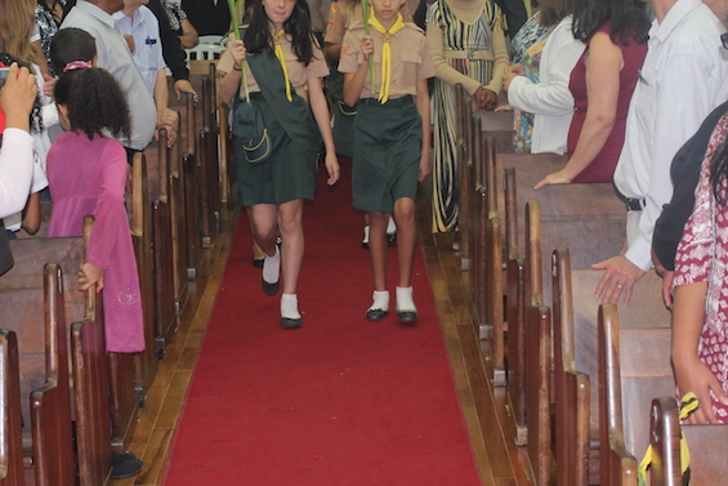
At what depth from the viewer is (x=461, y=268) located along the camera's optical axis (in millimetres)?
6197

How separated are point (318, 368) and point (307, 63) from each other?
1.35 meters

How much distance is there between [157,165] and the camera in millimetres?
5026

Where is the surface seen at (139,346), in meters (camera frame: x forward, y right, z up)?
(4.01, -0.75, -0.35)

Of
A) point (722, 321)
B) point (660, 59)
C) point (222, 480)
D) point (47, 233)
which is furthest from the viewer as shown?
point (47, 233)

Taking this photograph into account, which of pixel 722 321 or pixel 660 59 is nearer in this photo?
pixel 722 321

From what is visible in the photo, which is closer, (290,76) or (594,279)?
(594,279)

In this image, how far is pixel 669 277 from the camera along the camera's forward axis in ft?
8.88

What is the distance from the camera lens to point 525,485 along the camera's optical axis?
3.82 metres

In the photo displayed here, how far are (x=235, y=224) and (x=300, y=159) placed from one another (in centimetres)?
211

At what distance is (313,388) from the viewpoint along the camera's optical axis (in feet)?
15.4

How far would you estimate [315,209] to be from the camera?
24.9 ft

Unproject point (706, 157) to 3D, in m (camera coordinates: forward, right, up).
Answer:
(2.34, 0.66, 0.16)

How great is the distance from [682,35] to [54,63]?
2350mm

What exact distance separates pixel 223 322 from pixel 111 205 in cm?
169

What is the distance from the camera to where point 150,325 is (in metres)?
4.69

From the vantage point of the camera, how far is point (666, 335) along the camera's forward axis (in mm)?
2846

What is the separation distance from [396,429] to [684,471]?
7.46 ft

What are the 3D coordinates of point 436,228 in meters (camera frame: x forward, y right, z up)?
(6.83, 0.41, 0.08)

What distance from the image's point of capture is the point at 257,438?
4.22 m

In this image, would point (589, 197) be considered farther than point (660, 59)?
Yes

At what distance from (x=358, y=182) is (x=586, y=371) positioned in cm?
214

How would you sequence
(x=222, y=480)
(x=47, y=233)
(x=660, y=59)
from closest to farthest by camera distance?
(x=660, y=59)
(x=222, y=480)
(x=47, y=233)
